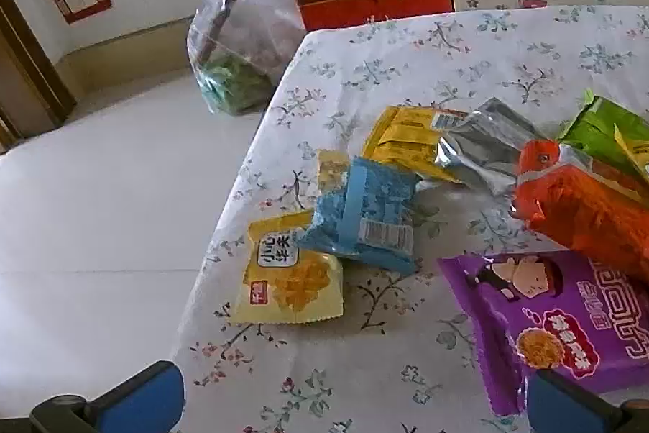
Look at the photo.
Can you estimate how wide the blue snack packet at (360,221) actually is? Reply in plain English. Width-wise, the blue snack packet at (360,221) comes in at 5.8 cm.
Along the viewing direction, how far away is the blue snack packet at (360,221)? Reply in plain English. From the viewpoint of this photo, the blue snack packet at (360,221) is 31.7 cm away.
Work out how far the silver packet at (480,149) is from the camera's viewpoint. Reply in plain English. From where the picture was taken, the silver packet at (480,149) is about 31.9 cm away.
